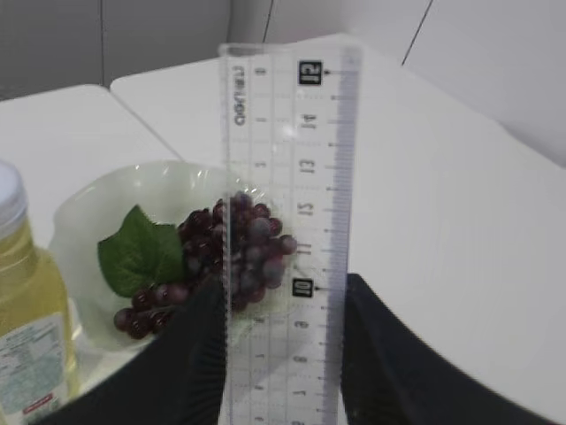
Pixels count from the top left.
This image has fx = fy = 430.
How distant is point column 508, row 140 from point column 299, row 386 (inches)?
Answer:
They're about 31.8 in apart.
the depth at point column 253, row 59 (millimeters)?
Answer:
The camera is 98 mm from point column 253, row 59.
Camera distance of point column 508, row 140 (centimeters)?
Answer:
About 80.1 cm.
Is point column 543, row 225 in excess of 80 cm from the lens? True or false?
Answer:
false
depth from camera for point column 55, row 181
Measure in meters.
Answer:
Roughly 0.487 m from the viewpoint.
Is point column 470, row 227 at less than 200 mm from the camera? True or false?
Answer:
false
